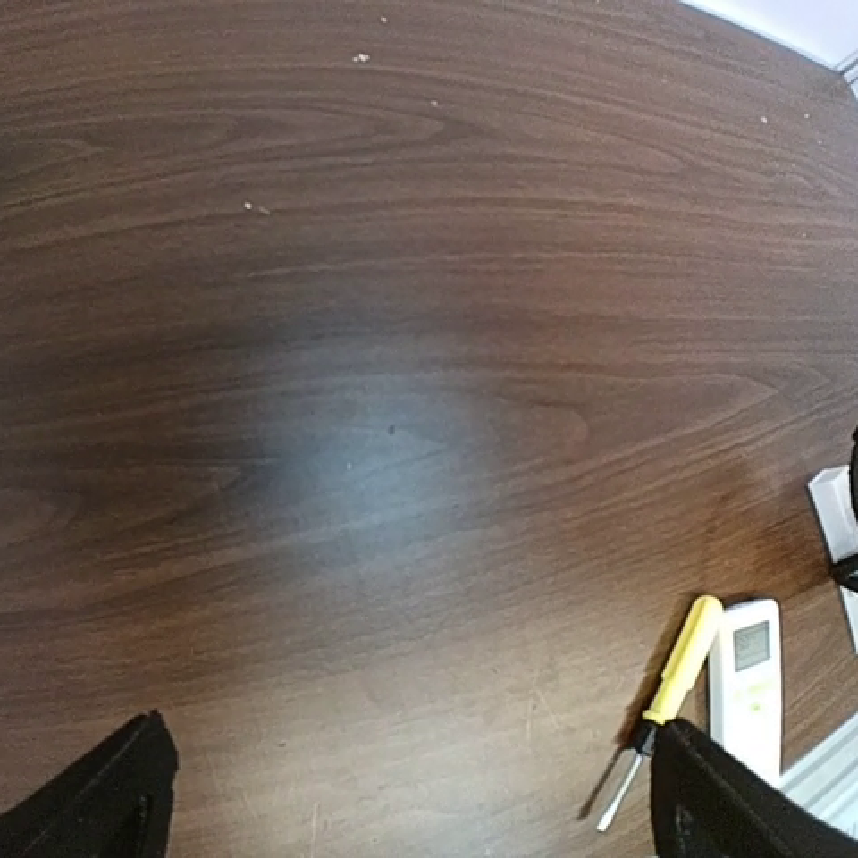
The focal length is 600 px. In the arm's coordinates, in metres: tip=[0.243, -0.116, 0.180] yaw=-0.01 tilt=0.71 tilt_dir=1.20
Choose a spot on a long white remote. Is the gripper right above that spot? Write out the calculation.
Long white remote: pixel (744, 662)
Going straight down, the gripper lands at: (297, 649)
Gap right in the image ~ 0.261 m
Gap up in the image ~ -0.024 m
Image right, in the arm's axes = (cos(yaw), sin(yaw)) = (cos(-0.01), sin(-0.01)) = (1.000, -0.010)
Image up, in the arm's axes = (-sin(yaw), cos(yaw)) = (0.010, 1.000)
Move = gap right * image right + gap up * image up = 0.261 * (1.000, -0.010) + (-0.024) * (0.010, 1.000) = (0.261, -0.027) m
Goal = tip + move = (0.243, -0.116) + (0.261, -0.027) = (0.504, -0.143) m
Distance to move = sqrt(0.261**2 + (-0.027)**2) = 0.262 m
Lined up (within 0.02 m)? 0.262 >= 0.02, so no
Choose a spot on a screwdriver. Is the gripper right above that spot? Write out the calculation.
Screwdriver: pixel (689, 653)
Going straight down, the gripper lands at: (297, 649)
Gap right in the image ~ 0.214 m
Gap up in the image ~ -0.013 m
Image right, in the arm's axes = (cos(yaw), sin(yaw)) = (cos(-0.01), sin(-0.01)) = (1.000, -0.010)
Image up, in the arm's axes = (-sin(yaw), cos(yaw)) = (0.010, 1.000)
Move = gap right * image right + gap up * image up = 0.214 * (1.000, -0.010) + (-0.013) * (0.010, 1.000) = (0.214, -0.015) m
Goal = tip + move = (0.243, -0.116) + (0.214, -0.015) = (0.457, -0.131) m
Distance to move = sqrt(0.214**2 + (-0.015)**2) = 0.215 m
Lined up (within 0.02 m)? 0.215 >= 0.02, so no
